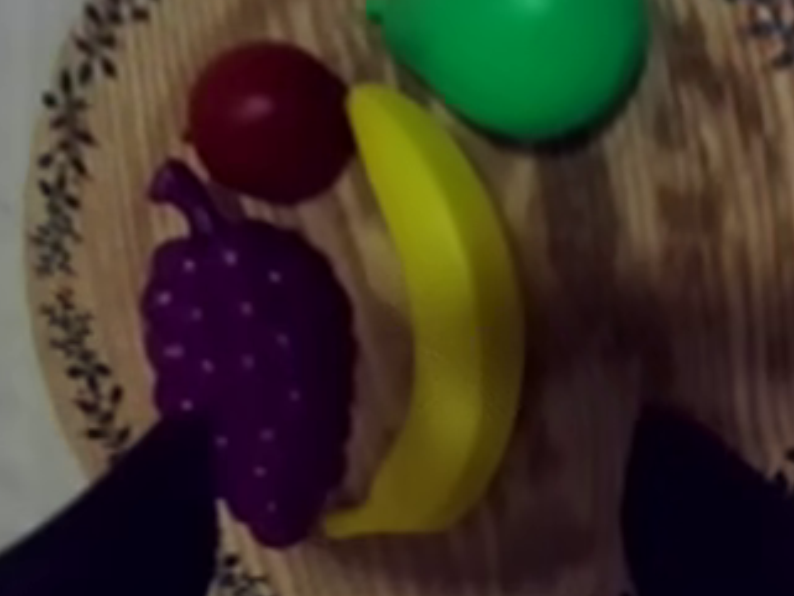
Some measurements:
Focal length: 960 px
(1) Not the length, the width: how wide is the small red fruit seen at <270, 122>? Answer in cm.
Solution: approx. 5 centimeters
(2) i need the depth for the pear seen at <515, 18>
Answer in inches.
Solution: approx. 10 inches
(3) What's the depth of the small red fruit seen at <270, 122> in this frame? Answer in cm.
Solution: approx. 29 centimeters
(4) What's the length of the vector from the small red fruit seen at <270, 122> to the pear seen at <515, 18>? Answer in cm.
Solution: approx. 9 centimeters
